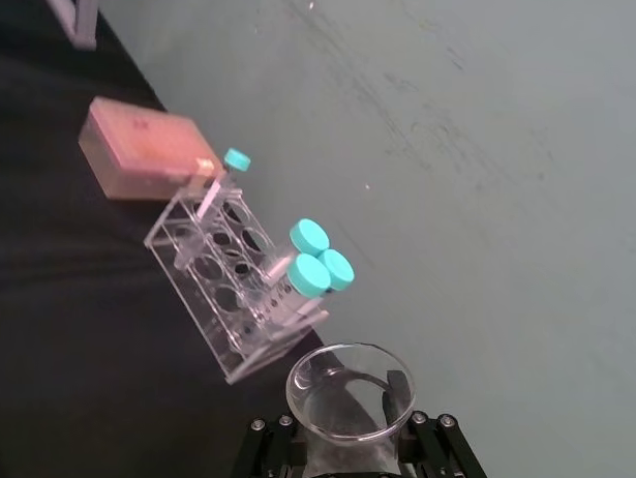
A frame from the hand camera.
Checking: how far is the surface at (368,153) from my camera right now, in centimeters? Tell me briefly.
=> I'd estimate 71.1 cm.
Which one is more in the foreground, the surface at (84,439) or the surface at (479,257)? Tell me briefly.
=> The closer one is the surface at (84,439).
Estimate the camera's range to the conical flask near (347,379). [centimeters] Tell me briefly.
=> That's 15.1 cm.
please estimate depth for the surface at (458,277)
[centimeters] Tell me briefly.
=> I'd say 64.6 cm.
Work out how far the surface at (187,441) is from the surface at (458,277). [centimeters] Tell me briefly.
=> 47.9 cm or so.
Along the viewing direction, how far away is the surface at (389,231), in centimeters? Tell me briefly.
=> 70.3 cm, roughly.
